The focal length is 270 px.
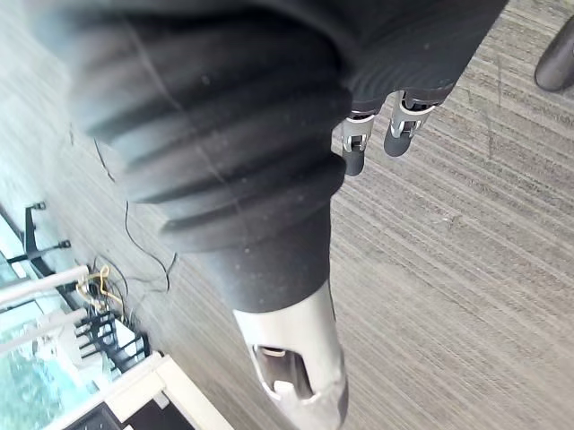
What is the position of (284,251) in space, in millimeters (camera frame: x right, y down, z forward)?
(1, 6, 62)

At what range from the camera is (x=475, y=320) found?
60.6 cm

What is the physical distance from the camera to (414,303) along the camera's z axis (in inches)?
25.99

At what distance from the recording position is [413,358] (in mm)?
706

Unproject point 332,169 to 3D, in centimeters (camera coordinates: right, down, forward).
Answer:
(1.2, -1.3, 6.2)

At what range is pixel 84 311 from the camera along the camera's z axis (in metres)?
1.512

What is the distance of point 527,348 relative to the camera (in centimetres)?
56.7

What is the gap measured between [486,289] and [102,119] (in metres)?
0.721

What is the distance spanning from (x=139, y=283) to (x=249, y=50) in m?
1.419

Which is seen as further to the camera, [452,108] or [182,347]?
[182,347]

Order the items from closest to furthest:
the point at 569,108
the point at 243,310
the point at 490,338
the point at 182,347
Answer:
the point at 243,310 → the point at 569,108 → the point at 490,338 → the point at 182,347

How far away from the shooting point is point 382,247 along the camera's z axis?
2.150 ft

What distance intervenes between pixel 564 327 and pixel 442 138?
0.437 m

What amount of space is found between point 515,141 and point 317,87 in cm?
60.3

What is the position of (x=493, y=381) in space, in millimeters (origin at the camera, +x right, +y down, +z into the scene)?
(496, 357, 621)

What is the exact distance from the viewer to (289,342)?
0.229ft

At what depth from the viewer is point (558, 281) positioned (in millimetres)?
501

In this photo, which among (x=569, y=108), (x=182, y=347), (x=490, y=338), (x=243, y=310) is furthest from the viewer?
(x=182, y=347)

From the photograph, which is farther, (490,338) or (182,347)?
(182,347)

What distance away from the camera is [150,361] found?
1.274m

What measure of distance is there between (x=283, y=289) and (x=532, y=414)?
879 mm

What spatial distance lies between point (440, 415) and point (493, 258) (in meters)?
0.458

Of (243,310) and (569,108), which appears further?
(569,108)
